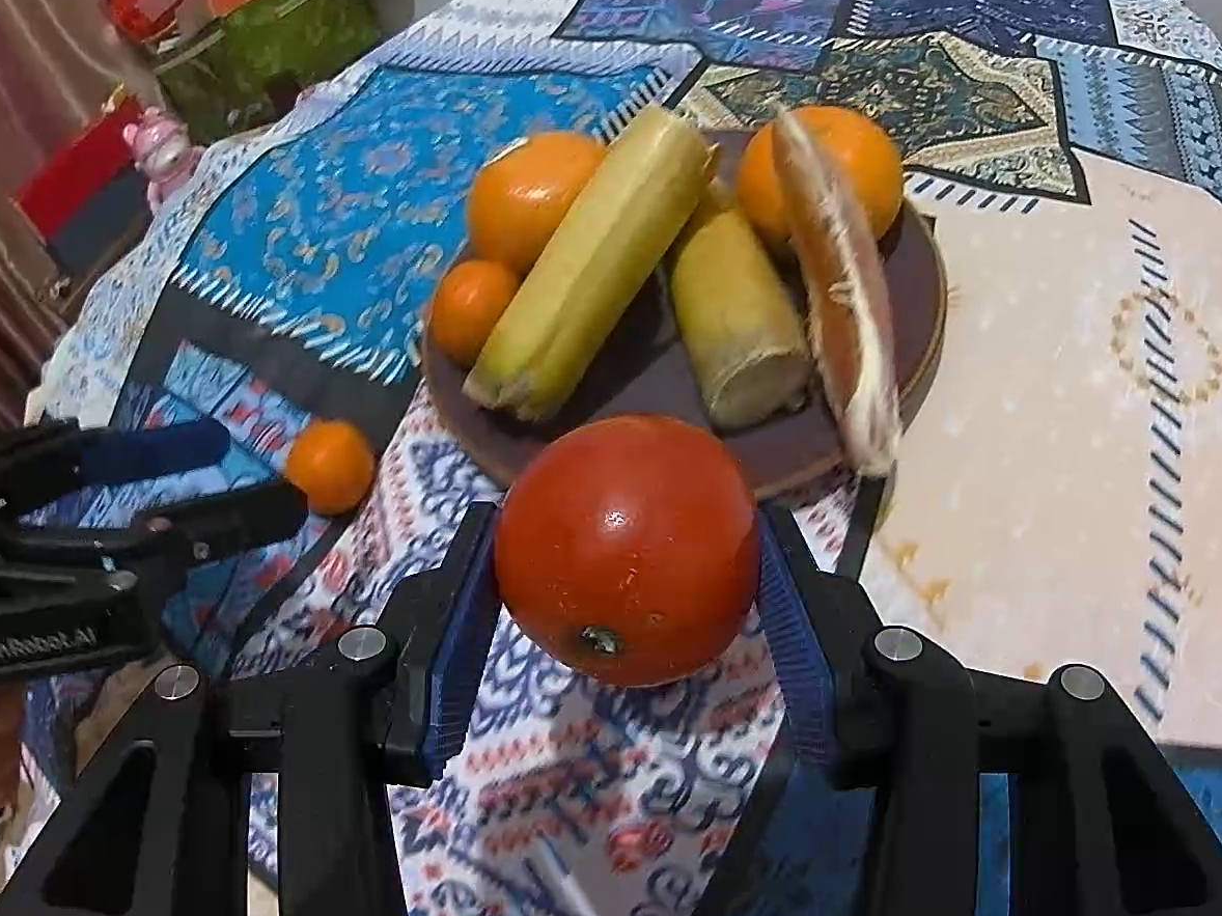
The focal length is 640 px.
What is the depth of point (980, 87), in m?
0.313
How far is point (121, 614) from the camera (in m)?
0.098
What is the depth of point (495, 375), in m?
0.196
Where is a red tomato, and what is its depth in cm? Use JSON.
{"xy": [628, 552], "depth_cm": 9.4}
